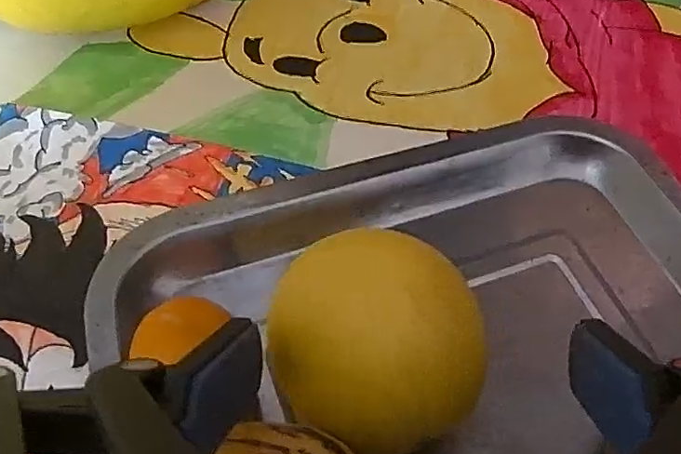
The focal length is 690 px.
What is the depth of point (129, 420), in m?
0.084
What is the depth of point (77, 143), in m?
0.260
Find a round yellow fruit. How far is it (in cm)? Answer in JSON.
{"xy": [375, 339], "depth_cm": 14.4}
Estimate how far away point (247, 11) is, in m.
0.361
